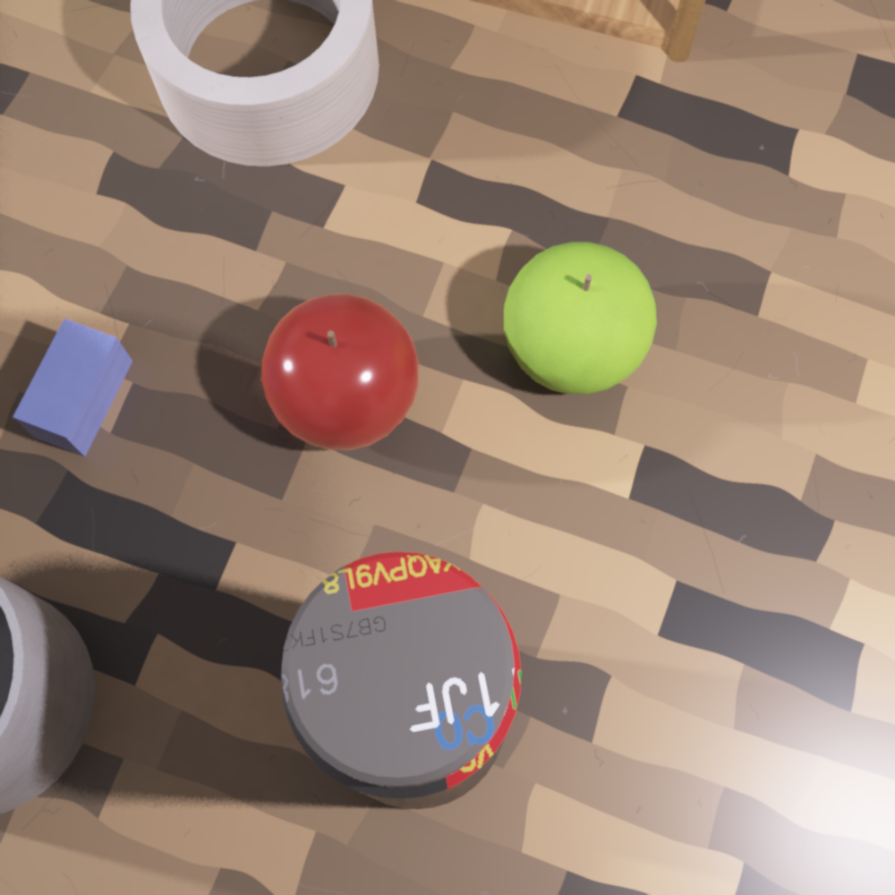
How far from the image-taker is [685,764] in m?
0.465

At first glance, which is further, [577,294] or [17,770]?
[577,294]

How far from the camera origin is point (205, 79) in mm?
504

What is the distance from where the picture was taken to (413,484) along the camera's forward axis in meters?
0.500

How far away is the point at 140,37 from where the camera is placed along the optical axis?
511 millimetres

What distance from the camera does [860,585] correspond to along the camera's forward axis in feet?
1.593

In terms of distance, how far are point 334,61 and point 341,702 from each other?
0.960 feet

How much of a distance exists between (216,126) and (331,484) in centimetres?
16.1

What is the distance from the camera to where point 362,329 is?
461mm

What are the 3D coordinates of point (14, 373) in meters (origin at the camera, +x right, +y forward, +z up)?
(-0.183, 0.517, 0.031)

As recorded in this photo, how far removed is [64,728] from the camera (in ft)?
1.464

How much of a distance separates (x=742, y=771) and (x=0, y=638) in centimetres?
29.2

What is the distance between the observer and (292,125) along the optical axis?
0.520 m

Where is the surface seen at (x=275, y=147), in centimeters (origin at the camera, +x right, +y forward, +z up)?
(-7.5, 53.3, 13.1)

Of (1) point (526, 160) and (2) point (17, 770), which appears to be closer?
(2) point (17, 770)

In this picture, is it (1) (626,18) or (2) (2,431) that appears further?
(1) (626,18)

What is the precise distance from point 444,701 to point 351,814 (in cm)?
16.0

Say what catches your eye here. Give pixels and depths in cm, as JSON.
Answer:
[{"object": "block", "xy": [73, 387], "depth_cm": 48.7}]
